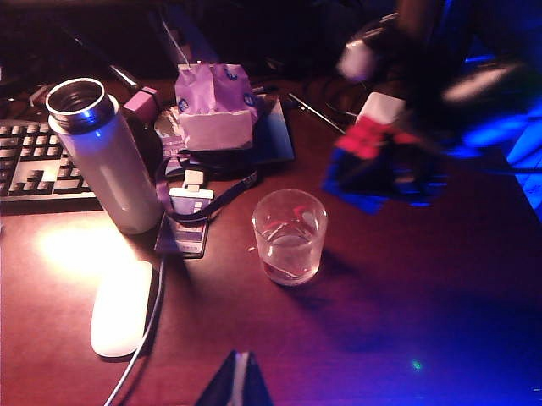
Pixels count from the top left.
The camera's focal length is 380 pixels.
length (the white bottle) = 20.1cm
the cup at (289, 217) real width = 7.1cm
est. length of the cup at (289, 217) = 11.5cm
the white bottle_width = 6.5cm
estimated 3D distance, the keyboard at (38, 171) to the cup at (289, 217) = 36.8cm
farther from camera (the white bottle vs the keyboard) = the keyboard
